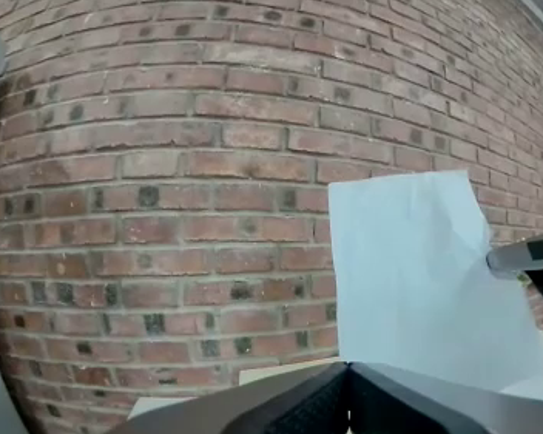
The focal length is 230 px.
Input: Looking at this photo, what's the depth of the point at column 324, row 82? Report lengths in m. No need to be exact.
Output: About 0.48m.
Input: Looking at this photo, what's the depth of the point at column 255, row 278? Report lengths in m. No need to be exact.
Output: About 0.45m.
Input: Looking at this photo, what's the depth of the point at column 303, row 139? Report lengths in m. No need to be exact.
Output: About 0.47m.
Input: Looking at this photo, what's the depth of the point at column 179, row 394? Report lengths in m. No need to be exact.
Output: About 0.43m.
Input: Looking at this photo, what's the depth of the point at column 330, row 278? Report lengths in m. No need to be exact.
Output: About 0.46m.
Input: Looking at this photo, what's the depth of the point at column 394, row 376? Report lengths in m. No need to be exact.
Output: About 0.07m.
